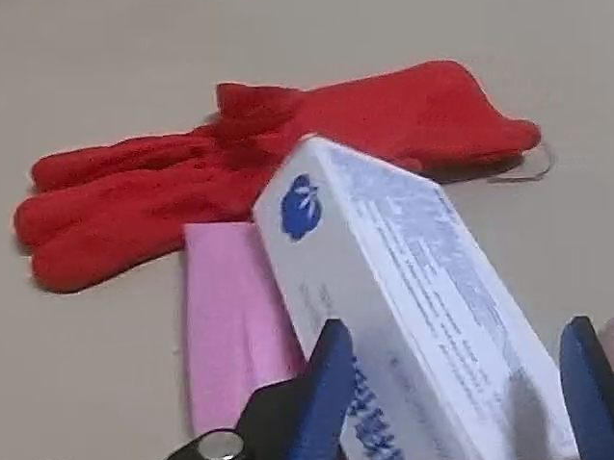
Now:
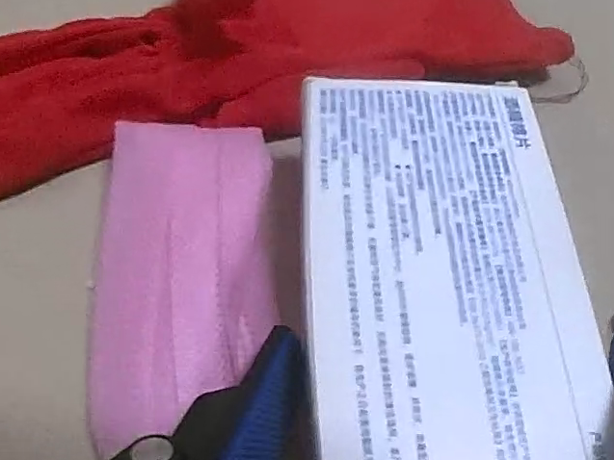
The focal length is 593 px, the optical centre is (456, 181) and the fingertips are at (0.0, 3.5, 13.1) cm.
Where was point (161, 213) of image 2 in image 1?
[235, 292]
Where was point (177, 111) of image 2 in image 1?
[233, 211]
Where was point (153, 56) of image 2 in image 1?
[204, 167]
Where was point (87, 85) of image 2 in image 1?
[156, 193]
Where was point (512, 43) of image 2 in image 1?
[490, 136]
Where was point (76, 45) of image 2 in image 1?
[139, 160]
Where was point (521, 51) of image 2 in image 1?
[499, 142]
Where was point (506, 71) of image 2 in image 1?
[487, 160]
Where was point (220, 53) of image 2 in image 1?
[258, 162]
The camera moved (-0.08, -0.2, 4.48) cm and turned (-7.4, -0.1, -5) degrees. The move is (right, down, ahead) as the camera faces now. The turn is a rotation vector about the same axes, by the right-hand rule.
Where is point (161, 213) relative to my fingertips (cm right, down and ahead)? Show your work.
Same point in image 1: (235, 292)
Lens distortion: too large to triangulate
Depth ≈ 11.6 cm
Right of the camera ≈ -6.4 cm
Down from the camera ≈ 0.7 cm
From the fingertips = (right, down, depth) - fingertips = (-6.4, 0.7, 11.6) - (0.0, 3.5, 13.1) = (-6.4, -2.8, -1.5) cm
Would the fingertips close on that exact spot? no
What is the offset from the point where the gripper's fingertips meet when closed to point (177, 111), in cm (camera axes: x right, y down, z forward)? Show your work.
Same point in image 1: (233, 211)
Lens distortion: too large to triangulate
Depth ≈ 14.2 cm
Right of the camera ≈ -7.3 cm
Down from the camera ≈ -1.8 cm
From the fingertips = (right, down, depth) - fingertips = (-7.3, -1.8, 14.2) - (0.0, 3.5, 13.1) = (-7.3, -5.3, 1.1) cm
Would the fingertips close on that exact spot? no
